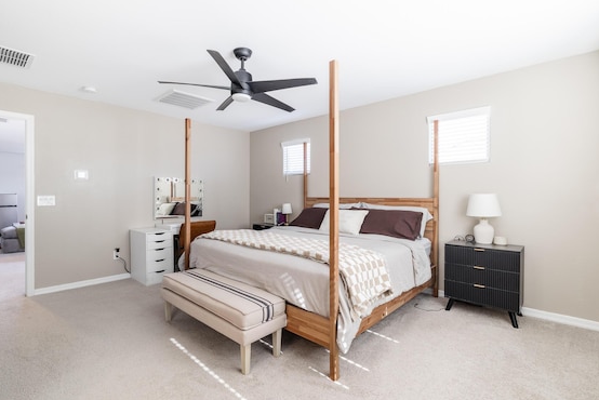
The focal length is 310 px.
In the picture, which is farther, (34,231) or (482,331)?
(34,231)

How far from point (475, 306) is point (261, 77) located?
331 cm

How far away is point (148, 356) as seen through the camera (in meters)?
2.25

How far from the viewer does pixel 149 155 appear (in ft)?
15.0

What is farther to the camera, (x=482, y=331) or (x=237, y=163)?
(x=237, y=163)

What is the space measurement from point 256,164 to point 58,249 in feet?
11.0

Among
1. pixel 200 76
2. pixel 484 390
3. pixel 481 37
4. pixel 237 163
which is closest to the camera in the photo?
pixel 484 390

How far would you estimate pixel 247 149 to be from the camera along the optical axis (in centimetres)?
602

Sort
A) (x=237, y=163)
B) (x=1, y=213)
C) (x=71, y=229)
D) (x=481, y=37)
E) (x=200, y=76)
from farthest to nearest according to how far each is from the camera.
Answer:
1. (x=1, y=213)
2. (x=237, y=163)
3. (x=71, y=229)
4. (x=200, y=76)
5. (x=481, y=37)

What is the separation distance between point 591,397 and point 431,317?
1255mm

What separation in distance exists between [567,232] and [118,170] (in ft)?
17.2

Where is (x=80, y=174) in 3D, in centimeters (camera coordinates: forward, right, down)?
(391, -288, -34)

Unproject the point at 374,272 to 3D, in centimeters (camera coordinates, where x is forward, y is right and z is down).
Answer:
(244, 58, 57)

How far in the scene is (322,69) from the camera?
313 centimetres

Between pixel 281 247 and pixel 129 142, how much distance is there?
3103mm

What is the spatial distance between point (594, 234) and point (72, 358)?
4398 mm

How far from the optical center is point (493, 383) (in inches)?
80.1

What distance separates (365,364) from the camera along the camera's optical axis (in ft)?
7.27

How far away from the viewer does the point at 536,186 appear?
3.12 m

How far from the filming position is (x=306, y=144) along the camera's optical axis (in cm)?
503

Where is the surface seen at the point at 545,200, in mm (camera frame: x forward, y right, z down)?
(3081, 2343, 3)

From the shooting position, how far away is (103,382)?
1.92m

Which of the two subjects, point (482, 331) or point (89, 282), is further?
point (89, 282)
